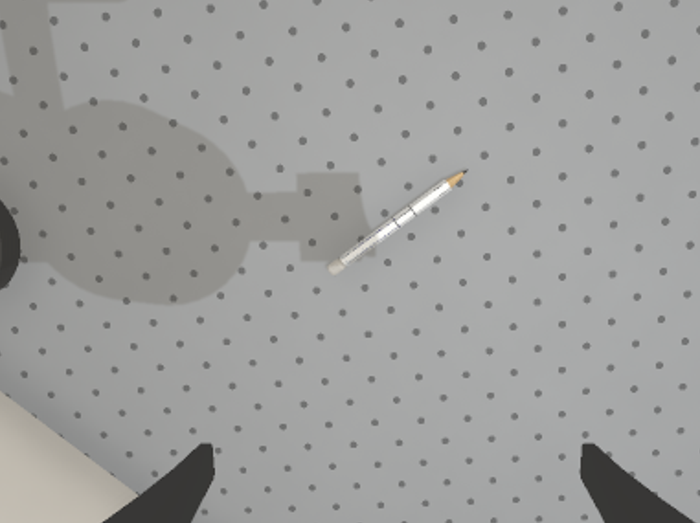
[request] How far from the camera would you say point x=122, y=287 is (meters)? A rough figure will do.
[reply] 0.37 meters
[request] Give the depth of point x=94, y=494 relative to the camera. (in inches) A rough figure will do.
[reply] 15 inches
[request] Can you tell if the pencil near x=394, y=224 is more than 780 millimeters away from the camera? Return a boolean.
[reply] false
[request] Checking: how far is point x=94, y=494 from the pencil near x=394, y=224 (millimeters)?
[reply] 300 millimeters
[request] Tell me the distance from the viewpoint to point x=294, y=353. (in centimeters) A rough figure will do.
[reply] 37 centimeters
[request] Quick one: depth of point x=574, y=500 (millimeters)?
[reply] 370 millimeters
